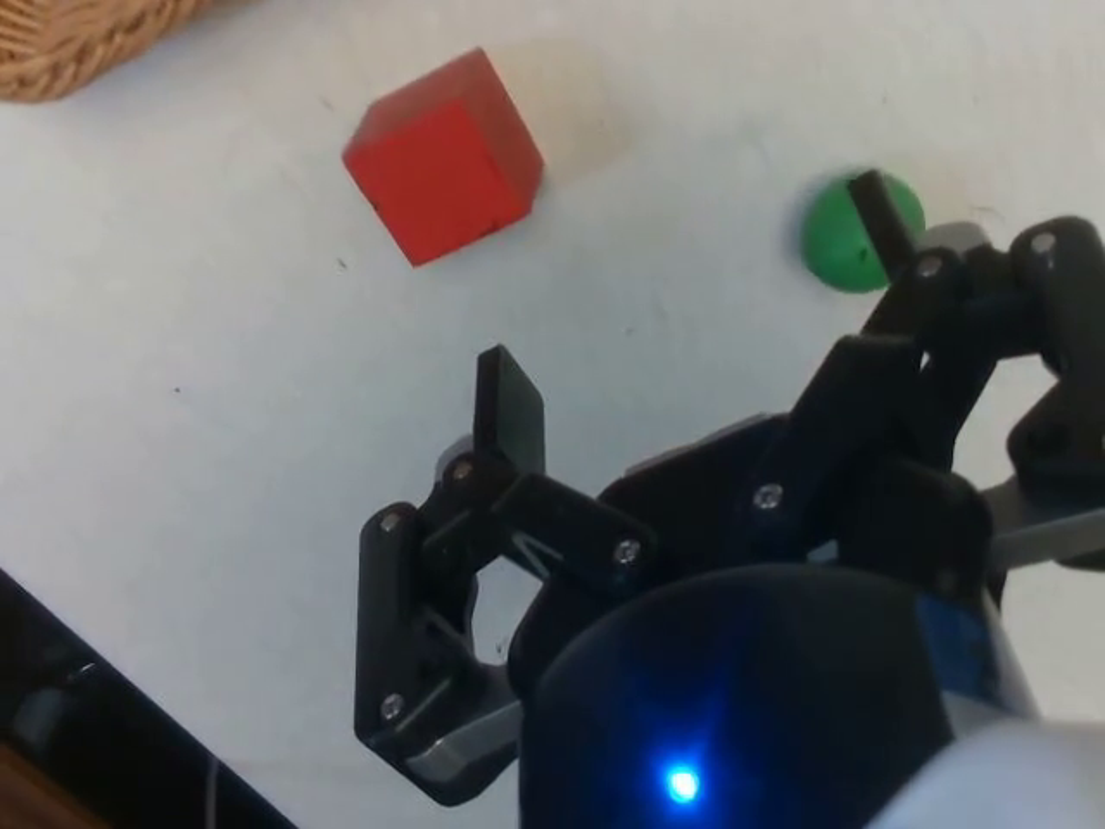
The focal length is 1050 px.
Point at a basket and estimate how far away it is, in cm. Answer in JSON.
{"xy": [59, 44], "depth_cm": 33.9}
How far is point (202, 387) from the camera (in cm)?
49.3
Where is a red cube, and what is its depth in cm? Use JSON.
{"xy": [442, 156], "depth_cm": 35.6}
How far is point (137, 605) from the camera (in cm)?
59.6
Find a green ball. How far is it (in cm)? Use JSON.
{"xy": [838, 251], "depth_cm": 37.7}
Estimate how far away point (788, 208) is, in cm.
40.9
